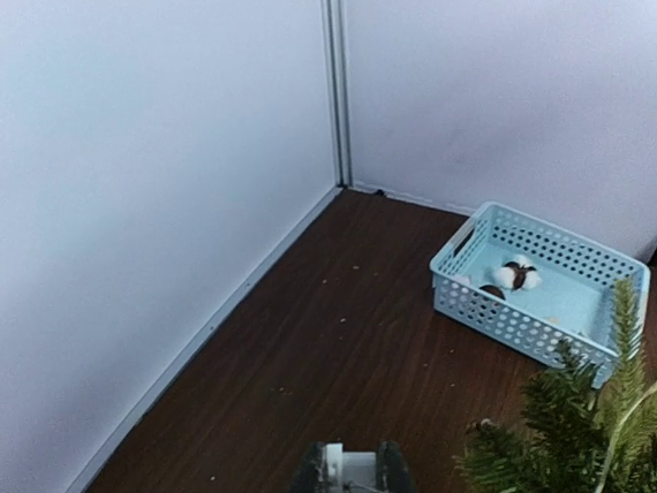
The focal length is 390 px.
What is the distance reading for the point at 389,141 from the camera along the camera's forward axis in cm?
77.8

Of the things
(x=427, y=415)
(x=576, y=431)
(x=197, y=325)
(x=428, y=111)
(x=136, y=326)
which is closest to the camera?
(x=576, y=431)

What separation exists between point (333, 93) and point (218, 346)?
0.525 meters

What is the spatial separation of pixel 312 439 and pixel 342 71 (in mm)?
649

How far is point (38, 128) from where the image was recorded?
285 mm

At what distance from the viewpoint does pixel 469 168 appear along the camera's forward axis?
0.725 metres

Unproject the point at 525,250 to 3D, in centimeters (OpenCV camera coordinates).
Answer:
(33.1, 0.5, 59.8)

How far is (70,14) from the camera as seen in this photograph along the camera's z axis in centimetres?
27.3

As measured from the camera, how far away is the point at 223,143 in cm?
52.5

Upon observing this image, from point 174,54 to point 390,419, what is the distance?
0.504m

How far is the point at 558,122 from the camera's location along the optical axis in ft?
1.900

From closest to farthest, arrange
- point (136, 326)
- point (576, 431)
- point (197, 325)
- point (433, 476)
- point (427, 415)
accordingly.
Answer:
point (576, 431) → point (433, 476) → point (427, 415) → point (136, 326) → point (197, 325)

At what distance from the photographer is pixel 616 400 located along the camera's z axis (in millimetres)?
158

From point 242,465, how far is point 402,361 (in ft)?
0.789

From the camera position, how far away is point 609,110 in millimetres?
514

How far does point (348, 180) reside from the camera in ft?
2.849

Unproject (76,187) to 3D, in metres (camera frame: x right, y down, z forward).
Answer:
(-0.261, -0.063, 0.342)

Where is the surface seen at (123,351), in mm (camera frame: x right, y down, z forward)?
(-264, 132, 439)

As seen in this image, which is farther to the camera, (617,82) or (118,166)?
(617,82)

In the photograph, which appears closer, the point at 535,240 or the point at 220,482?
the point at 220,482

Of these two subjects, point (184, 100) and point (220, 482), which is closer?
point (220, 482)

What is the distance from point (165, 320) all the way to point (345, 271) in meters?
0.290

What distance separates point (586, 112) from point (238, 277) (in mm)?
661
